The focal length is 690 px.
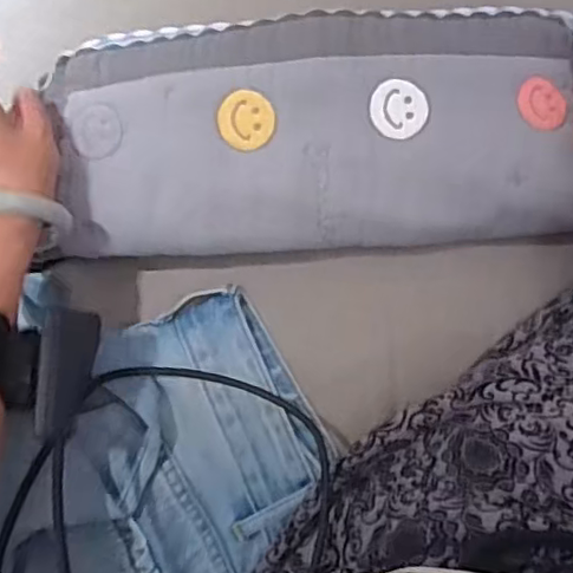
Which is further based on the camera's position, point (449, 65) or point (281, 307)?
point (281, 307)

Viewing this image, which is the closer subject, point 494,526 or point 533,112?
point 494,526

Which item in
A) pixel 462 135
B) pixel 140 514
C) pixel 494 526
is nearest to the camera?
pixel 494 526

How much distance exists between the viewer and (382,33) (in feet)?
1.373

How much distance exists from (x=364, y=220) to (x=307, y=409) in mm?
131

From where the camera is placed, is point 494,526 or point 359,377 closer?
point 494,526

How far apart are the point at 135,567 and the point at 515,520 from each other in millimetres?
241

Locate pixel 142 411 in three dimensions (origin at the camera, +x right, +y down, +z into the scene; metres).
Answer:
(-0.086, 0.076, 0.436)

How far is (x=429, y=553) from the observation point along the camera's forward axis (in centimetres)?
36.3

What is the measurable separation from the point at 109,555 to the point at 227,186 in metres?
0.242

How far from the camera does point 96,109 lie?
446 mm

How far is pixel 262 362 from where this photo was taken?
1.495 feet

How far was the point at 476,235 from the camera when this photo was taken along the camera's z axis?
41.9cm

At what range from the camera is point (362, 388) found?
45.5cm

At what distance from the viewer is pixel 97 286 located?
0.495m

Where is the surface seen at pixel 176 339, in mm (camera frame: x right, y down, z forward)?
(-67, 33, 447)

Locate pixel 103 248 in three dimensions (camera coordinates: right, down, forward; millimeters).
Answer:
(-110, -23, 442)

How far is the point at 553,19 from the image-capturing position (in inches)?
16.74

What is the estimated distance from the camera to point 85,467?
1.450 ft

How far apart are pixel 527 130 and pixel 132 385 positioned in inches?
11.39

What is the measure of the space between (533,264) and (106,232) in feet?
0.904

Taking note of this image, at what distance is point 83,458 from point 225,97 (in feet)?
0.781

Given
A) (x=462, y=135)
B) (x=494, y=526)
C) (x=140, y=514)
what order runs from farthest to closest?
(x=140, y=514), (x=462, y=135), (x=494, y=526)
